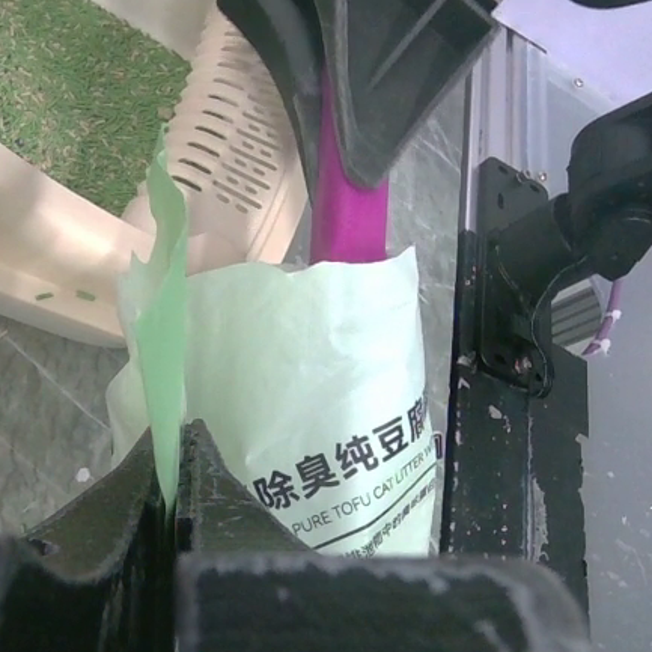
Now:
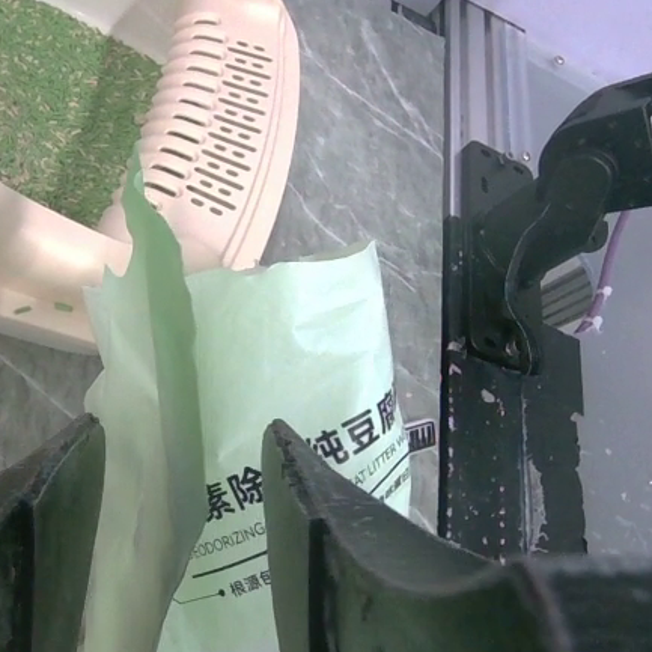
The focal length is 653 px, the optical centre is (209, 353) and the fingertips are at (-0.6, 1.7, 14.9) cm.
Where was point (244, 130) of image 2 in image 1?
[272, 129]
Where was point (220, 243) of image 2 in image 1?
[245, 240]
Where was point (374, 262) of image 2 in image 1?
[410, 268]
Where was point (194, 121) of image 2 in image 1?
[223, 117]
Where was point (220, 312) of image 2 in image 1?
[255, 308]
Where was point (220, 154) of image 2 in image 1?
[247, 152]
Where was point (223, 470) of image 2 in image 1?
[251, 473]
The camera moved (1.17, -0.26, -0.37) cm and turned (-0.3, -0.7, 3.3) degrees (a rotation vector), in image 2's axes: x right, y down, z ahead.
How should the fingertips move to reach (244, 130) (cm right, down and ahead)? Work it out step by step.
Same point in image 1: (272, 129)
Lens distortion: small
Without the rotation = (272, 129) rotated by (0.3, 0.7, -3.3) degrees = (267, 121)
Shift in x = 267 - 244 = 23 px
Pixels from centre = 267 - 209 = 58 px
Depth = (focal length · move right - pixels from centre · move ahead) / shift = (653 · 1.17 - 58 · (-0.37)) / 23 = (764.01 - (-21.46)) / 23 = 785.47 / 23 = 34.2 cm
Right of the camera = (x - centre x) · depth / focal length = (244 - 209) · 34.2 / 653 = 1.8 cm
Down from the camera = (y - centre y) · depth / focal length = (130 - 353) · 34.2 / 653 = -11.7 cm
Offset = (right, down, depth) - fingertips = (1.8, -11.7, 34.2) - (-0.6, 1.7, 14.9) = (2.4, -13.4, 19.3) cm
If I closed now, would that point be between the fingertips? no
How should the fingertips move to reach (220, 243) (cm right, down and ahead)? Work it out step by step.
Same point in image 1: (245, 240)
Lens distortion: small
Without the rotation = (245, 240) rotated by (0.3, 0.7, -3.3) degrees = (246, 234)
Shift in x = 246 - 220 = 26 px
Pixels from centre = 246 - 209 = 37 px
Depth = (focal length · move right - pixels from centre · move ahead) / shift = (653 · 1.17 - 37 · (-0.37)) / 26 = (764.01 - (-13.69)) / 26 = 777.7 / 26 = 29.9 cm
Right of the camera = (x - centre x) · depth / focal length = (220 - 209) · 29.9 / 653 = 0.5 cm
Down from the camera = (y - centre y) · depth / focal length = (243 - 353) · 29.9 / 653 = -5.0 cm
Offset = (right, down, depth) - fingertips = (0.5, -5.0, 29.9) - (-0.6, 1.7, 14.9) = (1.1, -6.7, 15.0) cm
If I closed now, would that point be between the fingertips? no
